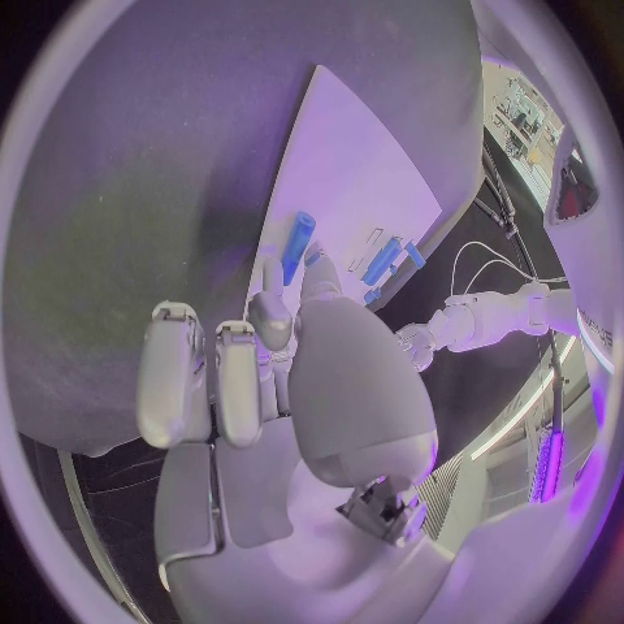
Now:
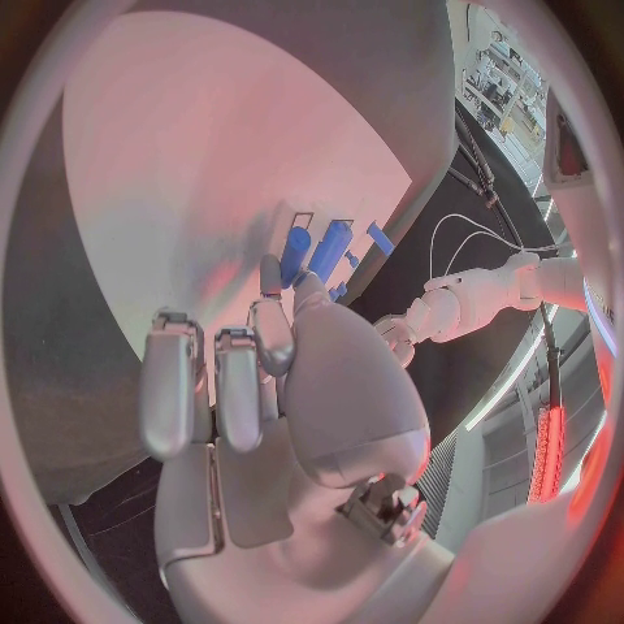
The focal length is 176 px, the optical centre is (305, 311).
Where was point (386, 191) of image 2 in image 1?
[423, 217]
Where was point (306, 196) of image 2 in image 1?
[378, 217]
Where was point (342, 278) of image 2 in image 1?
[380, 283]
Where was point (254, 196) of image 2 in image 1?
[356, 213]
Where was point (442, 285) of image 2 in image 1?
[461, 302]
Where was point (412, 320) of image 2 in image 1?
[433, 329]
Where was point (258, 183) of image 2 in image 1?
[360, 206]
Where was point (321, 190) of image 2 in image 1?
[386, 214]
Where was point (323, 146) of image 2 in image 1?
[394, 188]
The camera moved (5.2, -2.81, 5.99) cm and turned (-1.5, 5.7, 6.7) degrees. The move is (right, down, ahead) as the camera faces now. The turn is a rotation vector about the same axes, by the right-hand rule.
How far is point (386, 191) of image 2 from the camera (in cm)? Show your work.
In image 1: (423, 217)
Lens distortion: too large to triangulate
Depth ≈ 20.5 cm
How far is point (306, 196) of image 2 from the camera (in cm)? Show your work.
In image 1: (378, 217)
Lens distortion: too large to triangulate
Depth ≈ 11.8 cm
